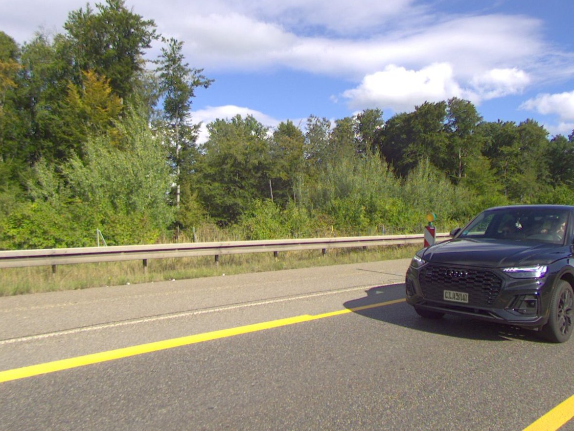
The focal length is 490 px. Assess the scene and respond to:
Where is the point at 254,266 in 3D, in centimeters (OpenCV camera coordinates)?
(-85, 124, 1243)

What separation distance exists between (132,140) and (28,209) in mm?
13098

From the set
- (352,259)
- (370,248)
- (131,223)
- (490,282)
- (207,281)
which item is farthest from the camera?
(131,223)

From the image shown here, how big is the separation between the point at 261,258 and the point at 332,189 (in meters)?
26.6

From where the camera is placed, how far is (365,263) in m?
14.0

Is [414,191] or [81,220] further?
[414,191]

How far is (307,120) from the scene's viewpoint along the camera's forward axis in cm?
7160

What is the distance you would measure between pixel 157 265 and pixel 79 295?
3.96 metres

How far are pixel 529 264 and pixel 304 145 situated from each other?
65.2 metres

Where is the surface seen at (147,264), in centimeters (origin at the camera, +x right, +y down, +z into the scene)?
(-317, 106, 1083)

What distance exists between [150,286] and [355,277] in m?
4.52

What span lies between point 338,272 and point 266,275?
1.93m

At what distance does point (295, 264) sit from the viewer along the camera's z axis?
13.3 meters

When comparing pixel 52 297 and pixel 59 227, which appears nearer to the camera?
pixel 52 297

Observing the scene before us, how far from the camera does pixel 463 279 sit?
6216 mm

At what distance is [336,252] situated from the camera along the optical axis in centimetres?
1579

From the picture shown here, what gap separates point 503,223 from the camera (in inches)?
330

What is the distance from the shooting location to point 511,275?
567 cm

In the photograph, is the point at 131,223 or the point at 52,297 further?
the point at 131,223

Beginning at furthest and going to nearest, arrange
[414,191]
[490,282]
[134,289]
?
1. [414,191]
2. [134,289]
3. [490,282]

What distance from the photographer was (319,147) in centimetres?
6926

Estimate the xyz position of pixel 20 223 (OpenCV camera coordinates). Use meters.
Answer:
(-9.42, 0.27, 16.70)

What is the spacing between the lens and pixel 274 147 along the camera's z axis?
233 ft
